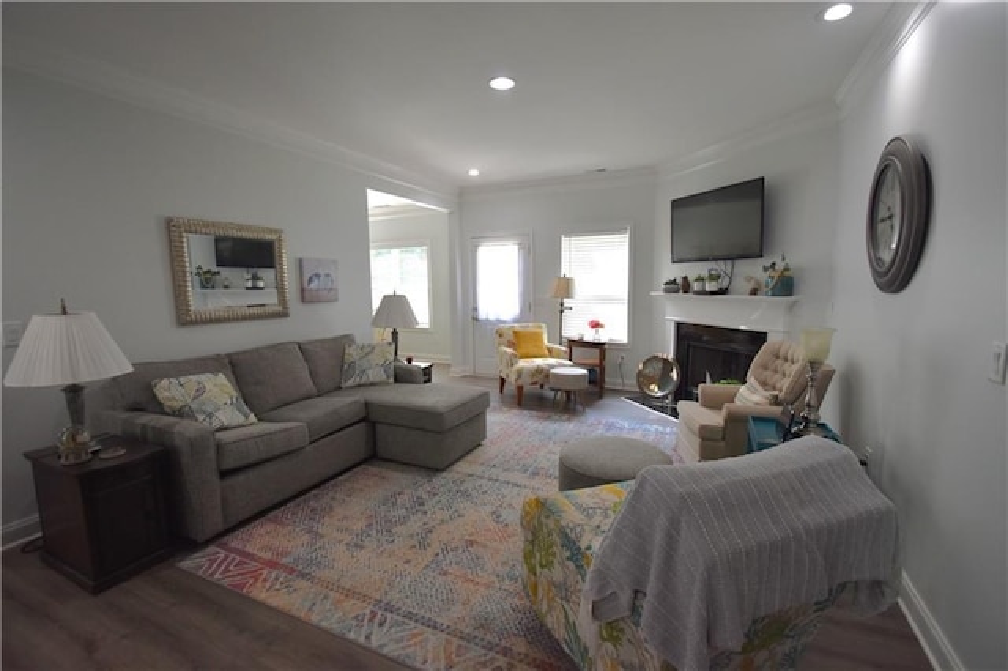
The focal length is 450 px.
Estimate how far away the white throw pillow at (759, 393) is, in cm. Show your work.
Opposite edges: (738, 389), (778, 398)
Real span ≈ 27.8 cm
Span in the image = √((778 − 738)² + (398 − 389)²) = 41 px
Distance from the camera = focal length × real span ÷ span in the image = 450 × 27.8 ÷ 41 = 305.1 cm
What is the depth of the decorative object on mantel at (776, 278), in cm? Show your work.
Opposite edges: (781, 254), (781, 296)
Real span ≈ 35.5 cm
Span in the image = 296 − 254 = 42 px
Distance from the camera = focal length × real span ÷ span in the image = 450 × 35.5 ÷ 42 = 380.4 cm
